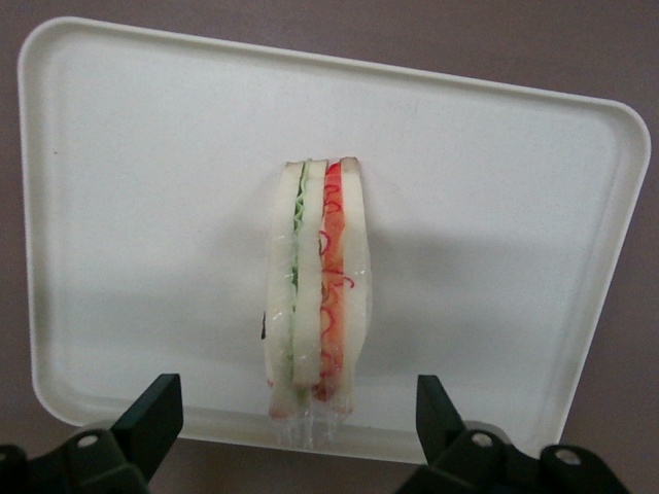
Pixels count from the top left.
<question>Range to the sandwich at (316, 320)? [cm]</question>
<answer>18.5 centimetres</answer>
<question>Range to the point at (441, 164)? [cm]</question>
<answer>25.5 centimetres</answer>
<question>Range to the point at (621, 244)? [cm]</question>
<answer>26.2 centimetres</answer>
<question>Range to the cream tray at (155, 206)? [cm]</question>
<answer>25.9 centimetres</answer>
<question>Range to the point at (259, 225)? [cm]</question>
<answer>26.3 centimetres</answer>
